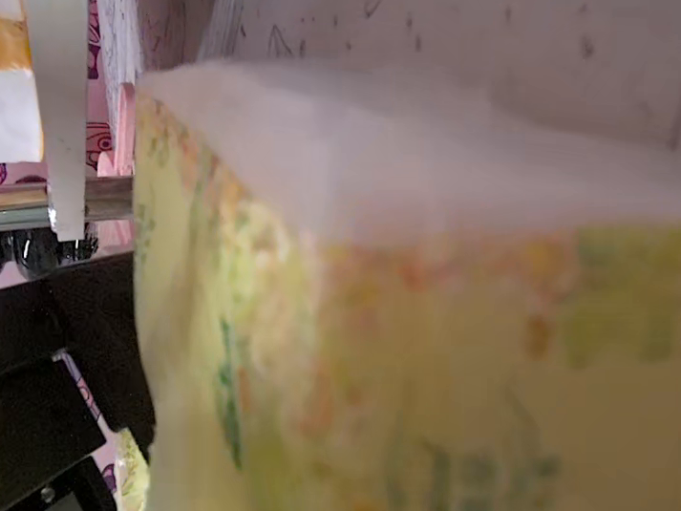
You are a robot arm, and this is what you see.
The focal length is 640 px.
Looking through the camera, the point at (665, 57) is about 7 cm away.
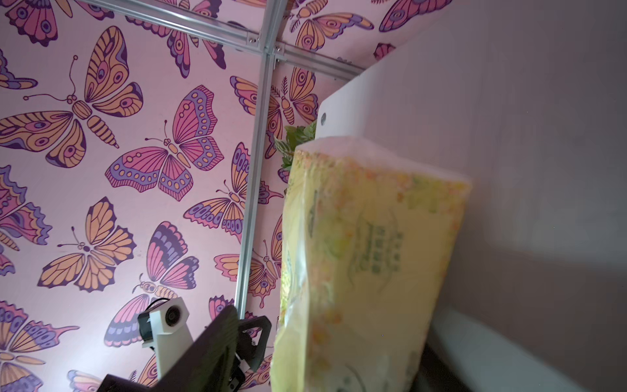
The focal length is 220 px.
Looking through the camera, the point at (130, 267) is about 53 cm away.
